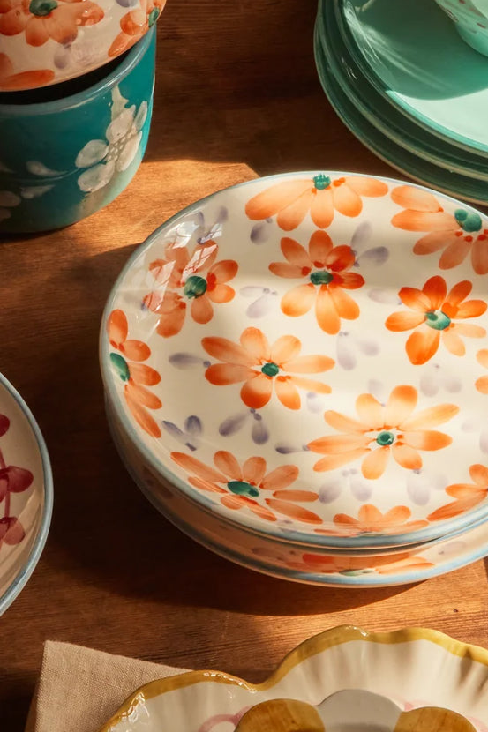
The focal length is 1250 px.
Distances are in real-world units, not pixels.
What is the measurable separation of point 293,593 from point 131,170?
285 millimetres

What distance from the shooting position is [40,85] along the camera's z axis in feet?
2.12

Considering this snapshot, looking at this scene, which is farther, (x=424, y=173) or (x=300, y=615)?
(x=424, y=173)

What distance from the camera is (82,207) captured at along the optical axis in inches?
29.7

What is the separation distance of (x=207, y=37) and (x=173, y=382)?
30 centimetres

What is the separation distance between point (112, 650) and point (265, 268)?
248 mm

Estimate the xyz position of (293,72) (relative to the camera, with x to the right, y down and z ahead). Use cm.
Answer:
(3, -20, 86)

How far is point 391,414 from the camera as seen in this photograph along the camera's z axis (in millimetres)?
700

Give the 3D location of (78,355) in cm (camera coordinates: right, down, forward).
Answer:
(-10, -1, 73)

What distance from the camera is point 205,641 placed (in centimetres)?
63

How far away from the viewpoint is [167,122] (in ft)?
2.73

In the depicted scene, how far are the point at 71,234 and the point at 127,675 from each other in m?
0.30

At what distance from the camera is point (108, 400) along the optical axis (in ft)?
2.14

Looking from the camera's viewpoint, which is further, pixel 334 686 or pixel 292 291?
pixel 292 291

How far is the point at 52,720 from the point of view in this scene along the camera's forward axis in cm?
57

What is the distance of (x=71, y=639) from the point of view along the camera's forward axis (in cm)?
63

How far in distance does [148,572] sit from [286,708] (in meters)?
0.15

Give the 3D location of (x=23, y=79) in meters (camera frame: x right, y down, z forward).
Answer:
(-0.11, -0.15, 0.64)

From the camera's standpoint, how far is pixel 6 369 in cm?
72

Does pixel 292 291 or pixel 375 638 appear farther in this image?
pixel 292 291

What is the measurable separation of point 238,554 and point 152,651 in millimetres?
66
